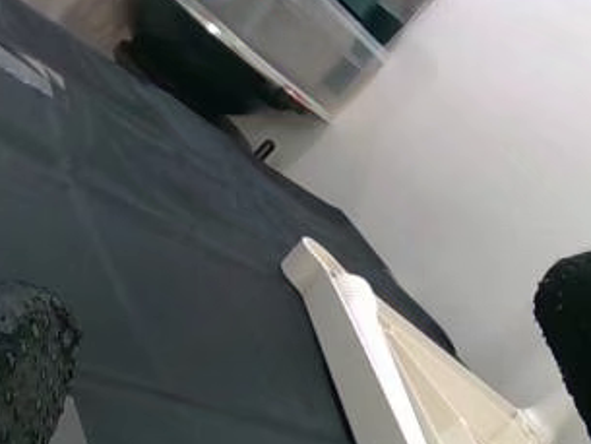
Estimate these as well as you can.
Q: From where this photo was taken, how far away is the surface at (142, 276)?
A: around 49.4 cm
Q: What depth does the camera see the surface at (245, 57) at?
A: around 115.7 cm
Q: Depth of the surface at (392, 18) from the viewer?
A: around 132.5 cm
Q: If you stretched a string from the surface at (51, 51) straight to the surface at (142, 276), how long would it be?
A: around 32.7 cm
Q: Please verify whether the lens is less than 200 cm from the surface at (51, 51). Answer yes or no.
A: yes
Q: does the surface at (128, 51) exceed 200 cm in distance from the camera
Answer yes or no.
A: no
